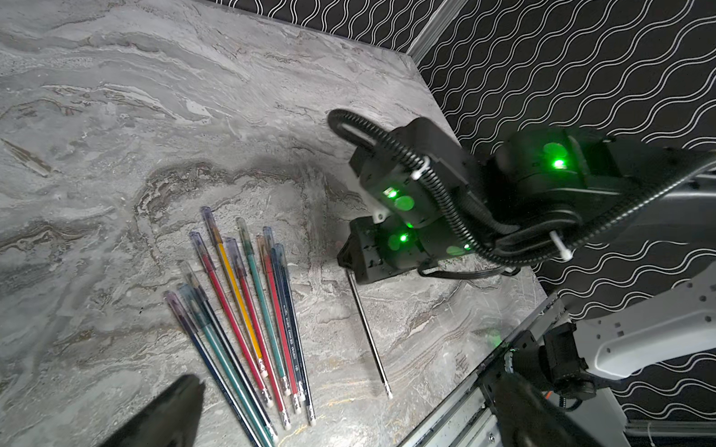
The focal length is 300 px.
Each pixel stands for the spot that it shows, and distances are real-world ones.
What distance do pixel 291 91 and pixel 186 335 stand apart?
1.348ft

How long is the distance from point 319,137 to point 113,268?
346 mm

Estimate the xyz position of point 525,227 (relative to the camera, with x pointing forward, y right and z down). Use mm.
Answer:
(223, 121, 3)

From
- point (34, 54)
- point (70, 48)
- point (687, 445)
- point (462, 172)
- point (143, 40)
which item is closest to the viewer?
point (462, 172)

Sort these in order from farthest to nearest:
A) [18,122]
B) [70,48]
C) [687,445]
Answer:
[687,445] → [70,48] → [18,122]

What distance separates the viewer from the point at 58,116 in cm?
31.9

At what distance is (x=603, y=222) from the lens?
201mm

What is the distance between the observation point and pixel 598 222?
0.666ft

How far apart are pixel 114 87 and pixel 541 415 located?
494 mm

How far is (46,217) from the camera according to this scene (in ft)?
0.912

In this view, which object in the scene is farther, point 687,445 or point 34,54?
point 687,445

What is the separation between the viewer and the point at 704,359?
57.6 cm

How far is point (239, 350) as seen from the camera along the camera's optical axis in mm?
320

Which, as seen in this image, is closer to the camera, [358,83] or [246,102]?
[246,102]

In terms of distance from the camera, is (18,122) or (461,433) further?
(461,433)

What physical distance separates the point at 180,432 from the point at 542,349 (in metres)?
0.557

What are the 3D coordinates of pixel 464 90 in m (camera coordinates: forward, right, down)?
(0.857, 0.297, -0.350)

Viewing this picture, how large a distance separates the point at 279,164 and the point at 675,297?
0.521 metres

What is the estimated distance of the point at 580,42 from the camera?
65.6cm

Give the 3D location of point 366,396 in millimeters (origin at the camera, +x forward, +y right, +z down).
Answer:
(377, 10, 200)

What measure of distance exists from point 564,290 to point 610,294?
8.3 centimetres

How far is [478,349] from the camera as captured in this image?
521 mm

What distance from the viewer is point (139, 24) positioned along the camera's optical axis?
42.6 centimetres
